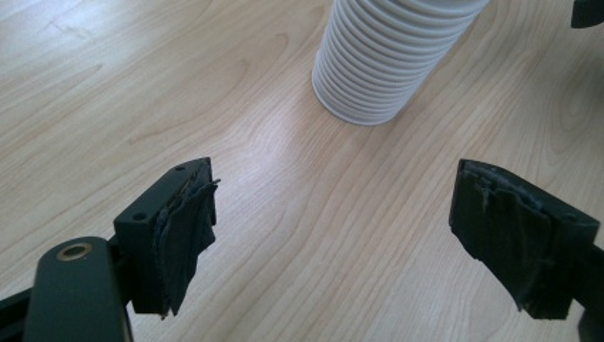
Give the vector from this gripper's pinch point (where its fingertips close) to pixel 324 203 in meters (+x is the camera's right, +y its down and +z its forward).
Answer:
(0.004, 0.017, 0.078)

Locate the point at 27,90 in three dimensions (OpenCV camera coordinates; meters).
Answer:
(-0.164, -0.048, 0.184)

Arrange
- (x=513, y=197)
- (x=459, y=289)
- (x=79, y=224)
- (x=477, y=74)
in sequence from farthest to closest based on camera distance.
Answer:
(x=477, y=74) > (x=459, y=289) > (x=79, y=224) > (x=513, y=197)

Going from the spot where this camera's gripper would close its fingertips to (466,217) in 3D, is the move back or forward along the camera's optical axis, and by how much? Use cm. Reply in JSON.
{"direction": "back", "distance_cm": 2.0}

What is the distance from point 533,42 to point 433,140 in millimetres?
183

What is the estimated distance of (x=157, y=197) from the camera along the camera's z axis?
0.239ft

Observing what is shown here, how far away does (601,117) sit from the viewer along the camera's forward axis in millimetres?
273

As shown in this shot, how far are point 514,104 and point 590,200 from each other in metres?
0.09

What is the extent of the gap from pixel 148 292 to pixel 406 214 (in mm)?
164

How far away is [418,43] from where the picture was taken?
0.503ft

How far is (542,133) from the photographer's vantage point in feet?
0.82

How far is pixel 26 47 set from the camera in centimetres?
19.5

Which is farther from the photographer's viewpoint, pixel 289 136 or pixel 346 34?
pixel 289 136

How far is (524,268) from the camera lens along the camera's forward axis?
0.07 meters

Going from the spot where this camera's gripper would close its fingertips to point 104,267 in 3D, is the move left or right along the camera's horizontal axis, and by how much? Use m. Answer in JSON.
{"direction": "left", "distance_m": 0.047}

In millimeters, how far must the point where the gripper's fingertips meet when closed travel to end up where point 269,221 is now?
77

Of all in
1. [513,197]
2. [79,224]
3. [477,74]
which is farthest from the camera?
[477,74]

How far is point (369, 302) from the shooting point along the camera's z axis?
170 millimetres

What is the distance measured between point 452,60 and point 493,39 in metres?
0.06

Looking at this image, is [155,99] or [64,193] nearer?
[64,193]

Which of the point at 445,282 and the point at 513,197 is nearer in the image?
the point at 513,197

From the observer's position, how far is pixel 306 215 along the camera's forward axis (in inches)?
7.24

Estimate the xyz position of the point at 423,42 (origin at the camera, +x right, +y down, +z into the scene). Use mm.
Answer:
(60, -64, 153)

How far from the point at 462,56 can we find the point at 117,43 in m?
0.28

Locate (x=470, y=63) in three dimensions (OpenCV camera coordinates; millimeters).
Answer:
(148, -95, 270)

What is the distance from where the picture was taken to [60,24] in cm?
20.7

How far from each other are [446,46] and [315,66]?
0.09m
